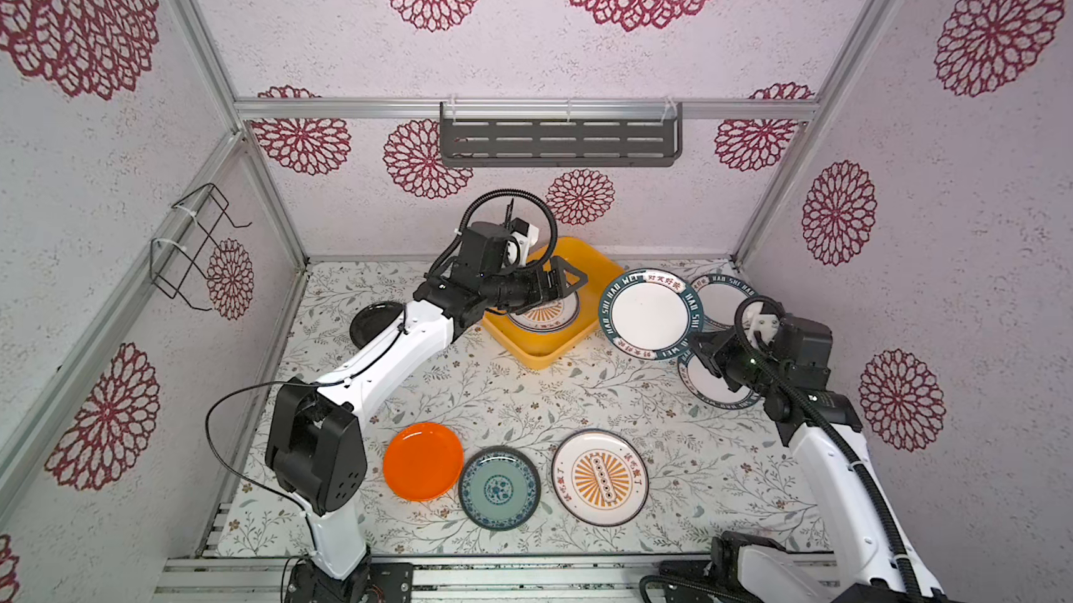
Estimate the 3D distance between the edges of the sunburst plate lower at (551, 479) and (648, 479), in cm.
18.0
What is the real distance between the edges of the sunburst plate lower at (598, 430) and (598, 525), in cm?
17.1
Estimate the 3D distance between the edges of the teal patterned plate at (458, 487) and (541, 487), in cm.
15.1
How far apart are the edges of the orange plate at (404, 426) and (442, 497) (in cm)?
15.5
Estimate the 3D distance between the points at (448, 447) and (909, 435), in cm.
79.8
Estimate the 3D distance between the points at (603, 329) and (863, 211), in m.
0.55
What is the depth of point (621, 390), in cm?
99.8
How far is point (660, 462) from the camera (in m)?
0.90
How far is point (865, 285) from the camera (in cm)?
87.2
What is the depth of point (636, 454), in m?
0.89
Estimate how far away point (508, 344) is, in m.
0.99
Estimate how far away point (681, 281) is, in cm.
84.5
